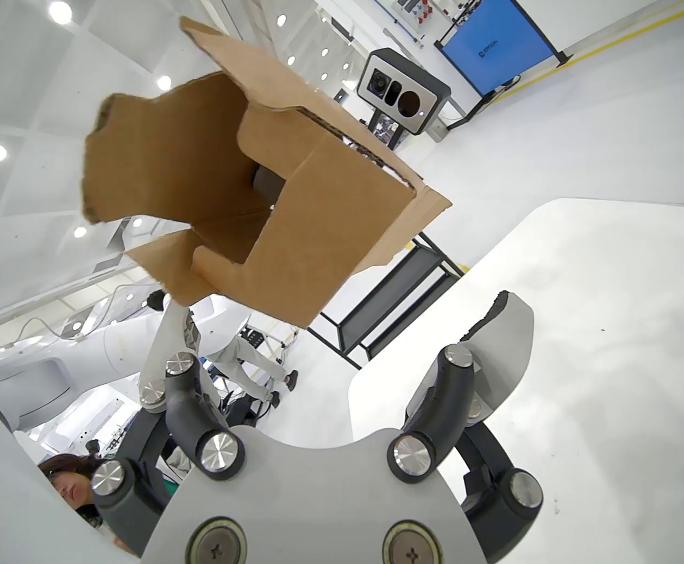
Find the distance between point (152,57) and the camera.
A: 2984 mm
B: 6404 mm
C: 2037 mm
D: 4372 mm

A: 2984 mm

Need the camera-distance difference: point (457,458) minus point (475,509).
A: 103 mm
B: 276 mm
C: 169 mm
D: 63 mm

B: 276 mm

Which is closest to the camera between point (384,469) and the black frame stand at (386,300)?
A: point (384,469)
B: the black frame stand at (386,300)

A: point (384,469)

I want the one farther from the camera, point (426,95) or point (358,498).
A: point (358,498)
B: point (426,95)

B: point (426,95)

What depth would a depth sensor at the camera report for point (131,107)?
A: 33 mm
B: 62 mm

B: 62 mm

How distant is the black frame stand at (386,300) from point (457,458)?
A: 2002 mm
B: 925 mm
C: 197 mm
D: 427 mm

B: 925 mm

